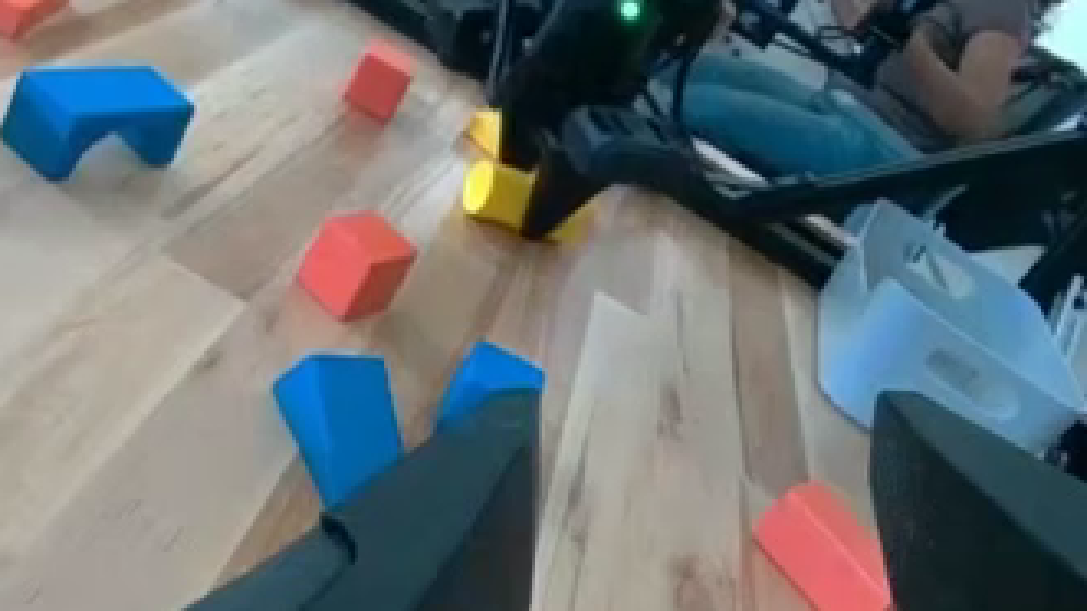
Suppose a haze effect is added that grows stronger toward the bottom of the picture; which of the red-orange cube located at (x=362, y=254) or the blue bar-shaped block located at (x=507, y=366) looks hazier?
The blue bar-shaped block.

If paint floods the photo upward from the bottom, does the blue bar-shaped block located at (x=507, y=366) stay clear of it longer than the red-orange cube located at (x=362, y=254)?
No.

